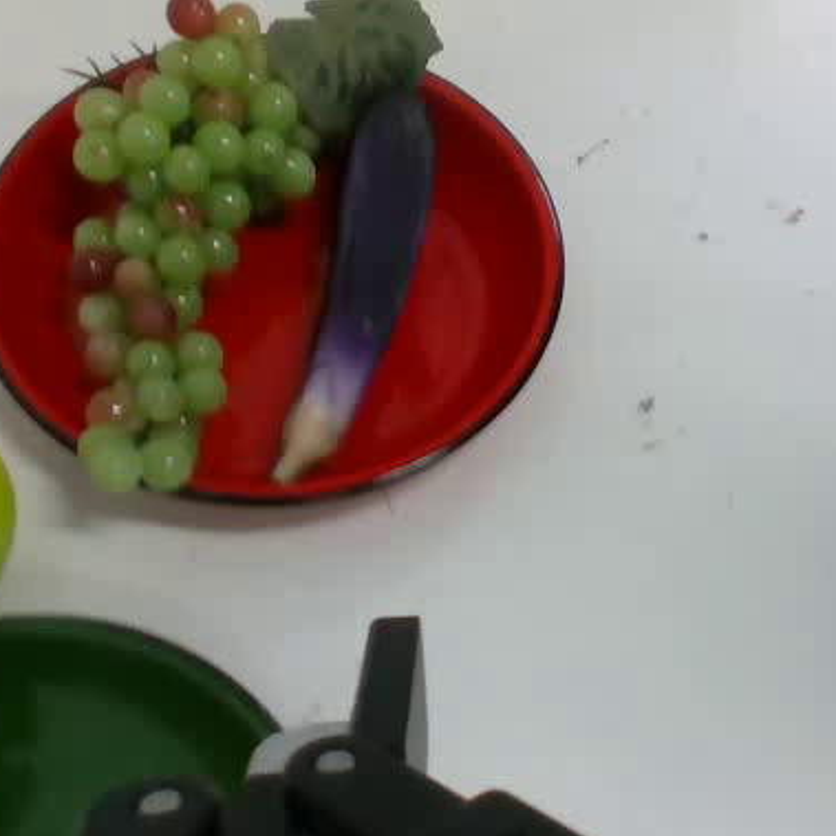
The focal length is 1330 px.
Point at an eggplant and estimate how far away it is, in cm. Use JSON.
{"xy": [387, 199], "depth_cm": 56.0}
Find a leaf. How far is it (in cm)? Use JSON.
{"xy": [367, 45], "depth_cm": 58.6}
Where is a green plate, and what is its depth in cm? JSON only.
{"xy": [95, 706], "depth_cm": 47.4}
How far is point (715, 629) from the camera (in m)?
0.530
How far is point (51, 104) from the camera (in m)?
0.625
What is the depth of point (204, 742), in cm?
46.7
